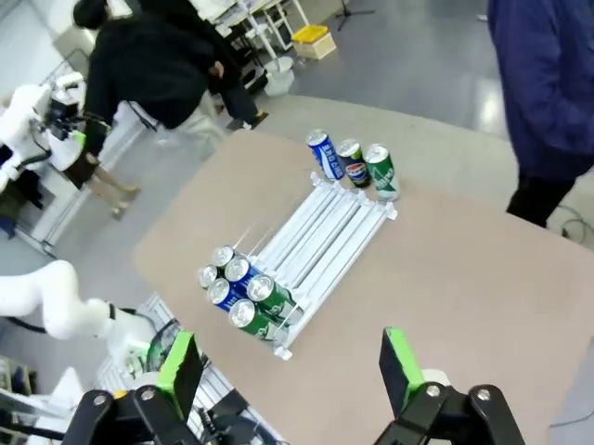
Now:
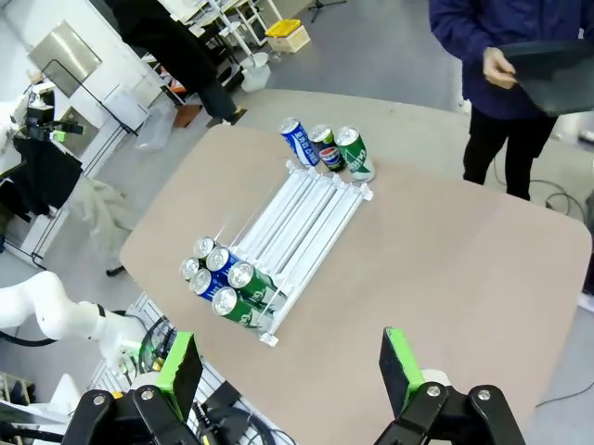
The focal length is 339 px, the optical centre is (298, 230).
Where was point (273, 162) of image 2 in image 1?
[297, 173]
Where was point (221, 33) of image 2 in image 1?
[247, 35]
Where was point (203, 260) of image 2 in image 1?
[222, 268]
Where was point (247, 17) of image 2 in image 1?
[274, 20]
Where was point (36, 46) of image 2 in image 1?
[61, 34]
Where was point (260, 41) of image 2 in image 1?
[285, 45]
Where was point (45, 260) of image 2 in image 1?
[55, 248]
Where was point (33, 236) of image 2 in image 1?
[45, 223]
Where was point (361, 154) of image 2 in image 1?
[389, 172]
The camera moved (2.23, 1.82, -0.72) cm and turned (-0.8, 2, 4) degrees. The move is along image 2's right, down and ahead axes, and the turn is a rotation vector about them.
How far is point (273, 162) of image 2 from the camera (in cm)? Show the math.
Match in image 1: (297, 173)
Lens distortion: small
With the camera's turn undone = (297, 173) rotated by (0.8, -2, -4) degrees = (281, 169)
Disparity in x = 281 − 273 = 8 px, too small to triangulate
Depth ≈ 90.6 cm
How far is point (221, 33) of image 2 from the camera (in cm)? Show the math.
Match in image 1: (247, 35)
Lens distortion: too large to triangulate
Depth ≈ 269.1 cm
